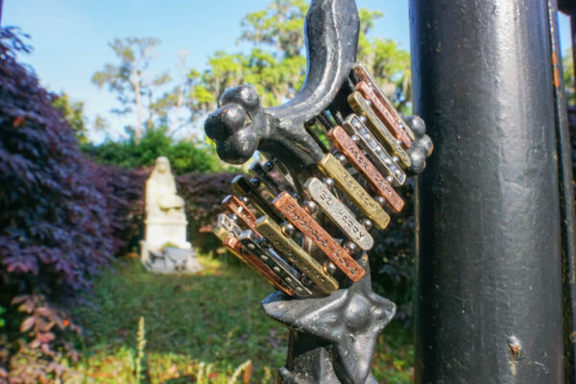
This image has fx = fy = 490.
Depth to the metal charm tag at column 365, row 167, please.
A: 108 millimeters
B: 164 millimeters
B
depth from camera for pixel column 325, row 69
A: 16 millimeters
B: 35 millimeters
C: 166 millimeters
D: 77 millimeters
C
Please give distance of the metal charm tag at column 365, row 167 from pixel column 460, row 57.
A: 83 millimeters
B: 34 millimeters
C: 53 millimeters
D: 130 millimeters
C
How far is the engraved metal plate at column 319, row 236 from me, looking through this camera?
A: 104 millimeters
B: 66 millimeters
C: 42 millimeters
D: 163 millimeters
D
What's the camera depth reading for pixel column 544, row 314?
A: 168 millimeters
B: 114 millimeters
A
